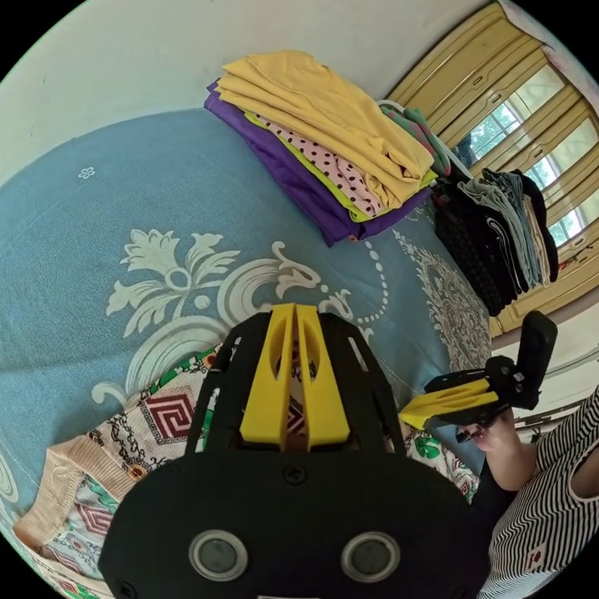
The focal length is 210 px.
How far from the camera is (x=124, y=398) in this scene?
0.361 ft

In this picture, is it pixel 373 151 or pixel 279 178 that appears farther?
pixel 279 178

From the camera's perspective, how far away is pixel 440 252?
51.2cm

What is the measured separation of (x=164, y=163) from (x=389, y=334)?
0.375m

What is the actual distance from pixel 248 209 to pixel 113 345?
202 millimetres

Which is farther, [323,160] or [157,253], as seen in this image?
[323,160]

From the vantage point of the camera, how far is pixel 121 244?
15.1 centimetres

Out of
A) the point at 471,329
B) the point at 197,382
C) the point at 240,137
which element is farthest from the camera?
the point at 471,329

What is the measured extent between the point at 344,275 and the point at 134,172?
0.302 metres

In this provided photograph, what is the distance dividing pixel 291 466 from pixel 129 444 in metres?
0.140

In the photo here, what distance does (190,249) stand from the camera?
18.5 centimetres

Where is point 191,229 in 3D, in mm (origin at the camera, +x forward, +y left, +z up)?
(193, 109, 73)

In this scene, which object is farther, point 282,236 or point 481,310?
point 481,310

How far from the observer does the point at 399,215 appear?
0.961 feet

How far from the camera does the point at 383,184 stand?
21.5cm

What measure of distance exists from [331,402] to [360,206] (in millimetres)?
231

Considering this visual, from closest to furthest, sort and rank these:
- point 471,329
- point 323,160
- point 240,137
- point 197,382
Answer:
1. point 197,382
2. point 323,160
3. point 240,137
4. point 471,329

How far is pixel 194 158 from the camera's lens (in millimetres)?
234

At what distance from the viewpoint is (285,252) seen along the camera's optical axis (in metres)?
0.241

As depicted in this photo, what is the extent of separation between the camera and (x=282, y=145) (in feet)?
0.828

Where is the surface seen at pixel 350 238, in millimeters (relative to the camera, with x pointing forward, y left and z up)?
(311, -78, 93)

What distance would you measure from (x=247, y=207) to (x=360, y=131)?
0.548 ft

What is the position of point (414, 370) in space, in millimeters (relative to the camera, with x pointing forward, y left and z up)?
(265, -164, -98)
